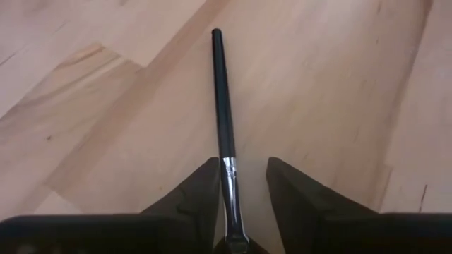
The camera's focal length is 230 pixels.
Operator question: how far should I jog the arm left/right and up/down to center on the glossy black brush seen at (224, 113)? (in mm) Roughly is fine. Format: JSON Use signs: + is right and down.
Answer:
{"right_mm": -10, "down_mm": -21}
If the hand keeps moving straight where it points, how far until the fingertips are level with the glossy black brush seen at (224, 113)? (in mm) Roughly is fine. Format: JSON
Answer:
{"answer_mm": 18}
